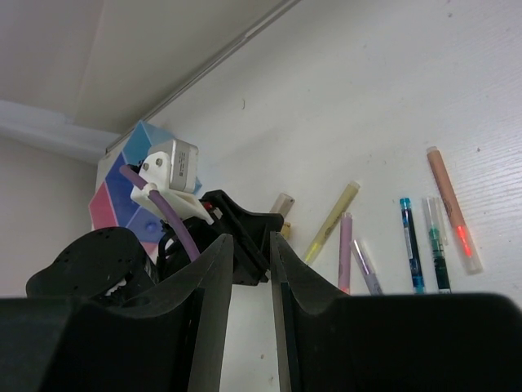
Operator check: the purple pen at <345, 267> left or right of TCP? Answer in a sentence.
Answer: With respect to the fingers, the purple pen at <345, 267> is located on the right.
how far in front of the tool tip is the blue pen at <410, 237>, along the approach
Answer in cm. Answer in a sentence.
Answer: The approach depth from the fingertips to the blue pen at <410, 237> is about 8.5 cm.
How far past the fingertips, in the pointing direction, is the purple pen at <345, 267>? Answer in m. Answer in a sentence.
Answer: Projected onto the approach axis, the distance from the fingertips to the purple pen at <345, 267> comes to 0.082 m.
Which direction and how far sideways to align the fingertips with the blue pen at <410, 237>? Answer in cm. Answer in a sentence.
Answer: I need to move sideways to line up with the blue pen at <410, 237>, and the move is 14.5 cm right.
